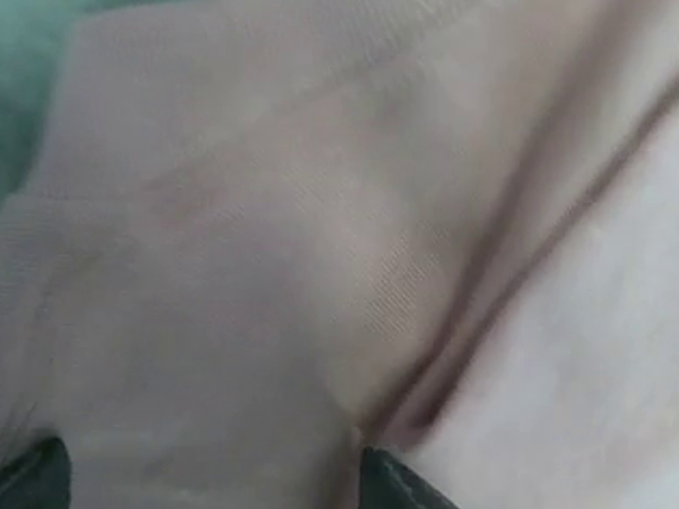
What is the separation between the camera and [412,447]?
0.537 ft

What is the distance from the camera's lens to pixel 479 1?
135 millimetres

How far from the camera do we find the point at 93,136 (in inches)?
4.93

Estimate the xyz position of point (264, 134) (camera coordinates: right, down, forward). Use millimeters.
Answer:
(-12, -18, 132)

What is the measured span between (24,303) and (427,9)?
0.250 ft

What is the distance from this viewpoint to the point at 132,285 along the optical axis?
5.32 inches

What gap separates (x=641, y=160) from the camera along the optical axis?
15.7 cm

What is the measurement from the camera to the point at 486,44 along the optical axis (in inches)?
5.39

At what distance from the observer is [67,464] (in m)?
0.144

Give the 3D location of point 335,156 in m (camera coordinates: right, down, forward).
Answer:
(-0.001, -0.015, 0.137)

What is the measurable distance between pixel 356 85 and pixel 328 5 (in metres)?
0.012

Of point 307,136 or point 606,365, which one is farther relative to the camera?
point 606,365

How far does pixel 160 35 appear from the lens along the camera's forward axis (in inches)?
4.87

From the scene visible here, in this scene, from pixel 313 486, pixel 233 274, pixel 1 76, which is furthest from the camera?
pixel 313 486

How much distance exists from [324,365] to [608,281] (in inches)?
2.21

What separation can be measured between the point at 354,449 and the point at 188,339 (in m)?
0.042

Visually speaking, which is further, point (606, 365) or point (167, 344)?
point (606, 365)

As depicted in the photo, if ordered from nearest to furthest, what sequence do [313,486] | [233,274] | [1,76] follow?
[1,76] < [233,274] < [313,486]

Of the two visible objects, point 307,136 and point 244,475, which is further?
point 244,475

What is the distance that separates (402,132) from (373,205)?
0.013 m

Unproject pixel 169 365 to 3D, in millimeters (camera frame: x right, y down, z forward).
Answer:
(-29, 19, 143)

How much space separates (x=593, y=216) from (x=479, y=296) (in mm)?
24

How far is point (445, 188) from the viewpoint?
147 millimetres
